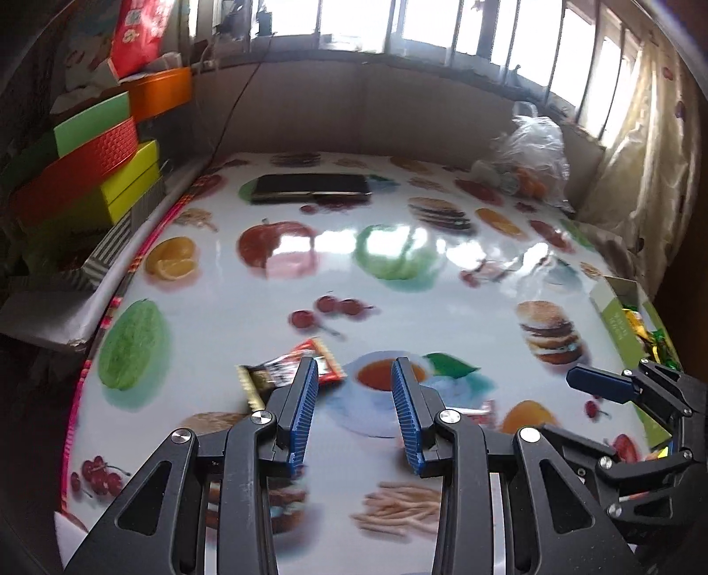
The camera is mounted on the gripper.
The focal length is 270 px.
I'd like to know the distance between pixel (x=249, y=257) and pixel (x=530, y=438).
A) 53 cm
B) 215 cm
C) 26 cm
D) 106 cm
C
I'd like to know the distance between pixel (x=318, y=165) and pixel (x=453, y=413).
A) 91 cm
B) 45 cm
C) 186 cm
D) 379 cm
B
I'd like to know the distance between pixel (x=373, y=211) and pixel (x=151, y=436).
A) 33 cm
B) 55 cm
A
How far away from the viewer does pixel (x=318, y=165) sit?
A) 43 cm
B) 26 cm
A
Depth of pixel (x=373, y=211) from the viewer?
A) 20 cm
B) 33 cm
B
